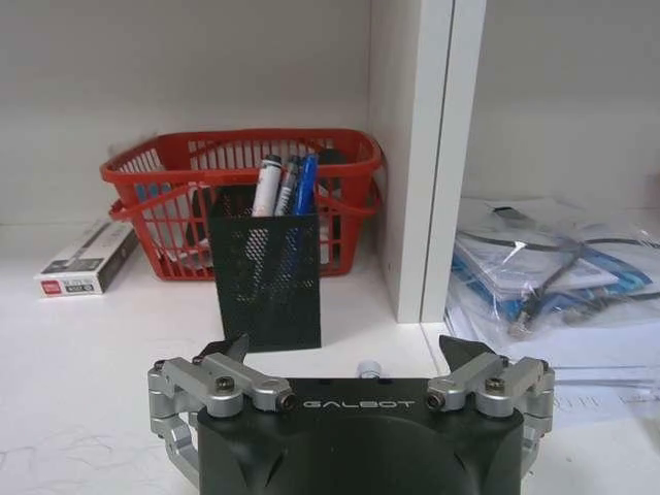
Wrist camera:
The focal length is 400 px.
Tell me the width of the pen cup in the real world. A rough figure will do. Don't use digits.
Seven centimetres
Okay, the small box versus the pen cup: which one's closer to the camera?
The pen cup
